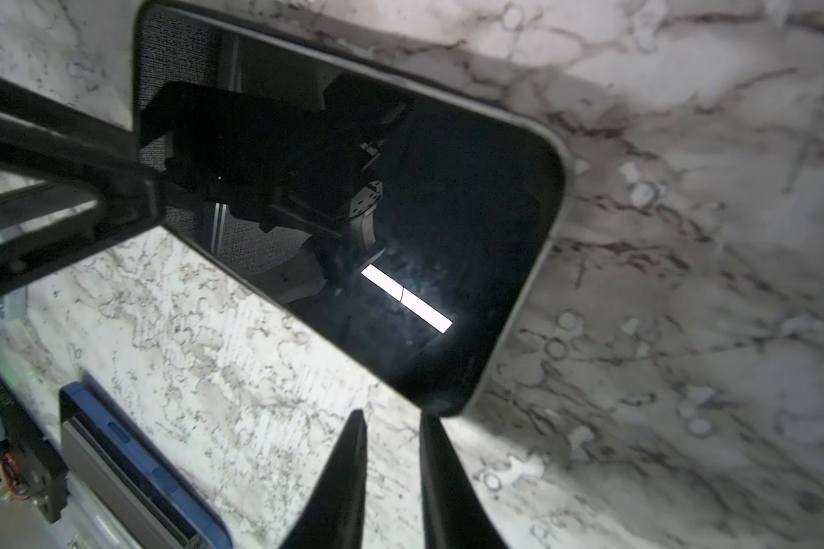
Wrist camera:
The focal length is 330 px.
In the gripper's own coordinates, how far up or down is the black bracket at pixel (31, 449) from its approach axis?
Down: 17.0 cm.
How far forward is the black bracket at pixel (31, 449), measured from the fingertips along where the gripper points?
10.6 cm.
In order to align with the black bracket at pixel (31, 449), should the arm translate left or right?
Left.
